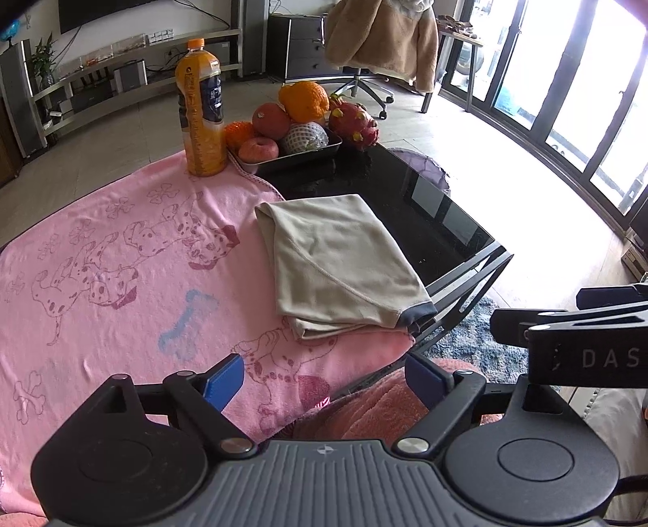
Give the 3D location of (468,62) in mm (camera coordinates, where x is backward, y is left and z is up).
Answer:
(-2023, -1334, 2104)

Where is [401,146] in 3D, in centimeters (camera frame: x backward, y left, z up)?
(-149.6, -40.7, 76.4)

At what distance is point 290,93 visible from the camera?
53.2 centimetres

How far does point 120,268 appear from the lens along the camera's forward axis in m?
0.417

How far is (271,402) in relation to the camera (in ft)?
1.095

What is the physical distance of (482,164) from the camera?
1.532 metres

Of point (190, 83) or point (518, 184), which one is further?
point (518, 184)

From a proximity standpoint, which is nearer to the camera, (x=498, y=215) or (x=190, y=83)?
(x=190, y=83)

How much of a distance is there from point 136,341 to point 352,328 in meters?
0.298

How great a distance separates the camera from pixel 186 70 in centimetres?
38.3

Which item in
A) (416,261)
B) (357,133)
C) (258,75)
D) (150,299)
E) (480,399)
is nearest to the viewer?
(480,399)

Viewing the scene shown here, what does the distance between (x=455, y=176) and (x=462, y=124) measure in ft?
3.094

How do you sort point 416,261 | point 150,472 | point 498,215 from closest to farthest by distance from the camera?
point 150,472 < point 416,261 < point 498,215

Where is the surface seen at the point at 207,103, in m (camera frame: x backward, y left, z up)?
(-0.449, 0.220, 0.336)

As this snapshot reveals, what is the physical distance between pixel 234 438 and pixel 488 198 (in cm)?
157.6

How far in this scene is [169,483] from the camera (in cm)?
4.5

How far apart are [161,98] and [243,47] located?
0.757 meters

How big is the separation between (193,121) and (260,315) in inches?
15.31

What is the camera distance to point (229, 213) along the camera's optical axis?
51.3cm

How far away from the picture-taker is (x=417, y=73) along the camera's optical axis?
143.7 cm

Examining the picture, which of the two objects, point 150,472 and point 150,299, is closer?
point 150,472

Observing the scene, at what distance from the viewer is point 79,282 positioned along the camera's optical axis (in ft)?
1.275

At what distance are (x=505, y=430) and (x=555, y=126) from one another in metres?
2.841
